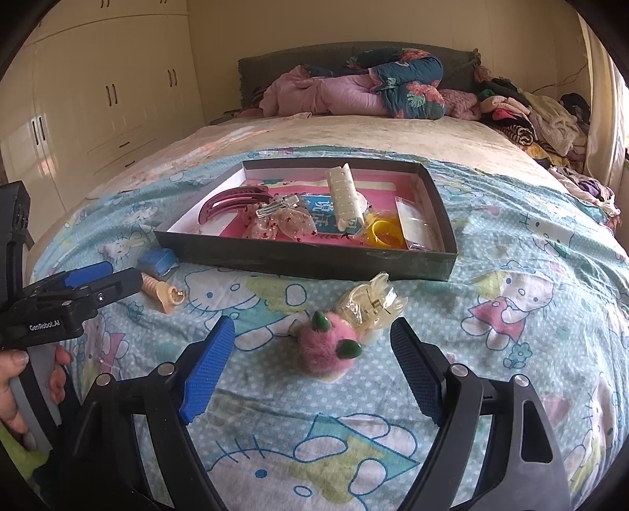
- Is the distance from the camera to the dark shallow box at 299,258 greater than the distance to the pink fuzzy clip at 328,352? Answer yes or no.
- yes
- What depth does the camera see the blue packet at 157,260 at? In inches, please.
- That's 8 inches.
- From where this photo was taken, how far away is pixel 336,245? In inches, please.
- Maybe 7 inches.
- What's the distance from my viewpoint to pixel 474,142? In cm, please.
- 62 centimetres from the camera.
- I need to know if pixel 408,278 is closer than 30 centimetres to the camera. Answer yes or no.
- yes
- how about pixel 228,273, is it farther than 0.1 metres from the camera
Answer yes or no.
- yes
